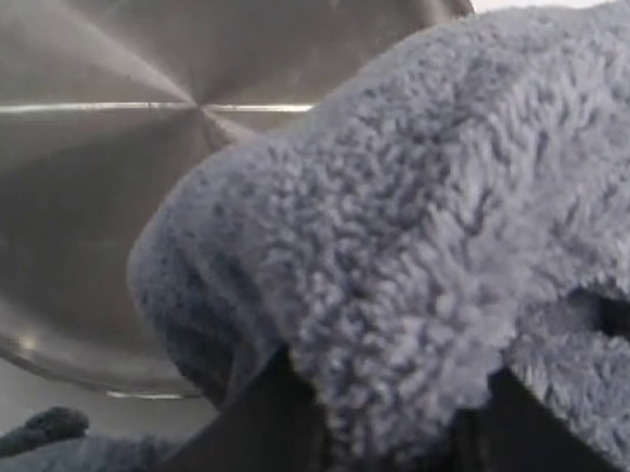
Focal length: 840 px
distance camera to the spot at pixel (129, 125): 371 mm
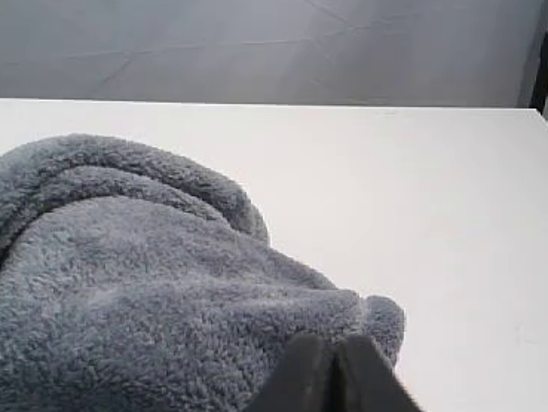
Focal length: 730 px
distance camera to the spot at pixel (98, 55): 1092 mm
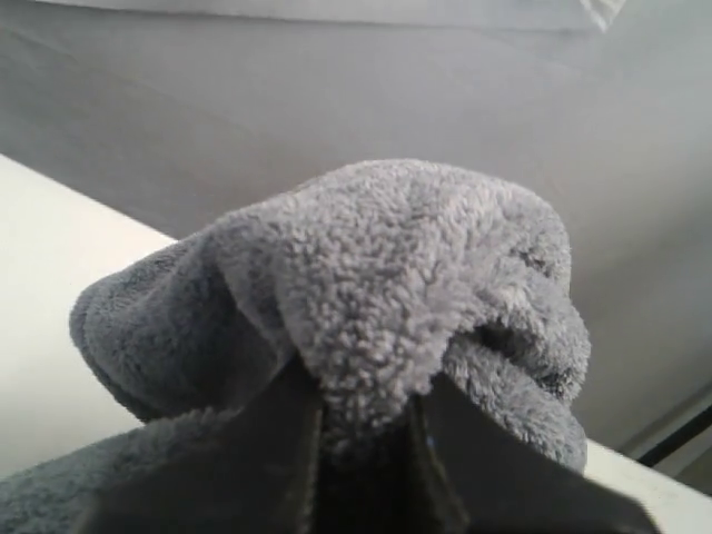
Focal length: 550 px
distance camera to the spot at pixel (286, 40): 756 mm
